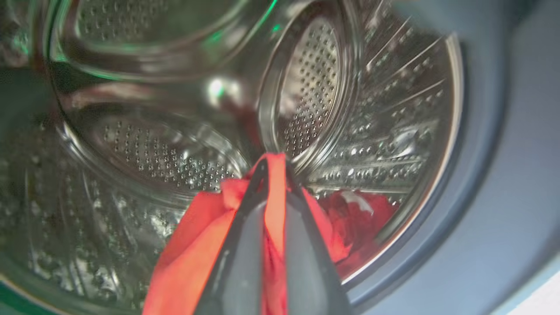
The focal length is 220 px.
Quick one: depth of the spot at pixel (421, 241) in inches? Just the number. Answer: 8.3
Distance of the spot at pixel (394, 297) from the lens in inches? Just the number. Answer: 8.0
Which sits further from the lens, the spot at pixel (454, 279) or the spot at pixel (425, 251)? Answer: spot at pixel (425, 251)
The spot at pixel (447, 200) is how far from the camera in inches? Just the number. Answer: 7.8
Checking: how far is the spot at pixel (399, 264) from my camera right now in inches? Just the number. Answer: 8.7
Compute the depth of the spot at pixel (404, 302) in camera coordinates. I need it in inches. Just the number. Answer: 7.6
